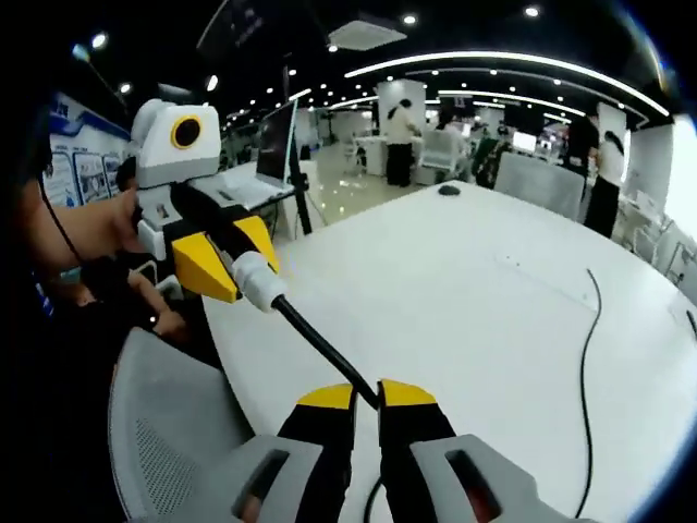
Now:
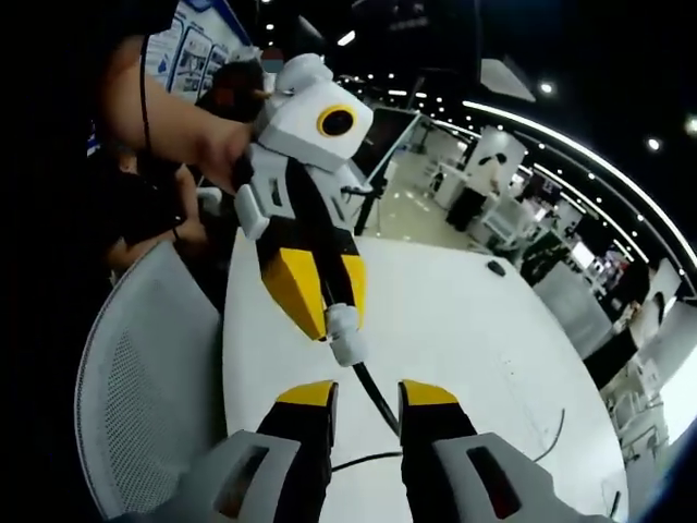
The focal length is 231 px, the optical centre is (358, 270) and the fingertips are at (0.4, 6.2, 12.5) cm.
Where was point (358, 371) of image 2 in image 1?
[282, 310]
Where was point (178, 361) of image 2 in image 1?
[201, 428]
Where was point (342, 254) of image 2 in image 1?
[234, 221]
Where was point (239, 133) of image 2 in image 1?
[128, 195]
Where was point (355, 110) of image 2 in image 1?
[196, 114]
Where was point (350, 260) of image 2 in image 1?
[243, 222]
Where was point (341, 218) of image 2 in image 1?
[230, 200]
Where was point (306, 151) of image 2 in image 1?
[178, 170]
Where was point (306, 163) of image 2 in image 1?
[186, 180]
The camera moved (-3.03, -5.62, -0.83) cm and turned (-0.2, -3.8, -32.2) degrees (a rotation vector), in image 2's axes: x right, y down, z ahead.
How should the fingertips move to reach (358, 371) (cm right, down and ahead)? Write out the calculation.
Same point in image 1: (282, 310)
Lens distortion: small
Corrected for the turn = (282, 310) rotated by (0.2, 3.8, 32.2) degrees = (289, 267)
Parallax in y = 267 − 371 = -104 px
Pixels from centre = 267 − 270 = -3 px
Depth = (focal length × move down − pixels from centre × move ahead) ÷ parallax = (231 × (-5.62) − (-3) × (-0.83)) ÷ (-104) = (-1298.22 − 2.49) ÷ (-104) = -1300.71 ÷ (-104) = 12.5 cm
Right of the camera ≈ 0.0 cm
Down from the camera ≈ 5.8 cm
From the fingertips = (right, down, depth) − fingertips = (0.0, 5.8, 12.5) − (0.4, 6.2, 12.5) = (-0.4, -0.4, 0.0) cm
Is that point where the fingertips would close? yes
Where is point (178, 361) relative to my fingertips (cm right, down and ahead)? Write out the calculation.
Same point in image 1: (201, 428)
Lens distortion: too large to triangulate
Depth by eye ≈ 21.0 cm
Right of the camera ≈ -23.0 cm
Down from the camera ≈ 11.5 cm
From the fingertips = (right, down, depth) − fingertips = (-23.0, 11.5, 21.0) − (0.4, 6.2, 12.5) = (-23.4, 5.3, 8.5) cm
Is that point where the fingertips would close? no
